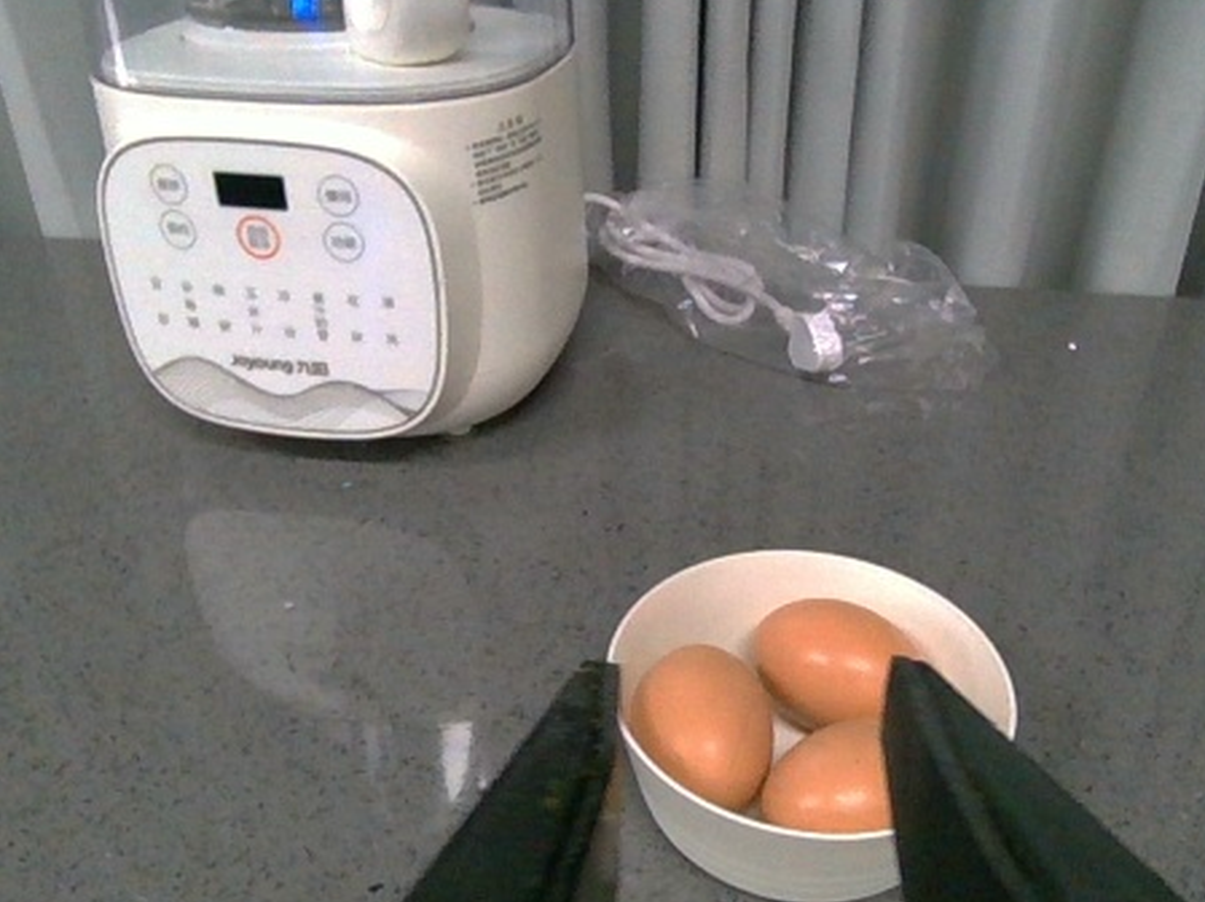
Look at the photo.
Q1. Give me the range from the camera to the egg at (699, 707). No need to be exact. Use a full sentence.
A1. The depth of the egg at (699, 707) is 31 centimetres.

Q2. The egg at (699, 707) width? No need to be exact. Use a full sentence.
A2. The estimated width of the egg at (699, 707) is 4 centimetres.

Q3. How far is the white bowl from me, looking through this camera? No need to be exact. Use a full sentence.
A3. The white bowl lies at roughly 35 centimetres from the camera.

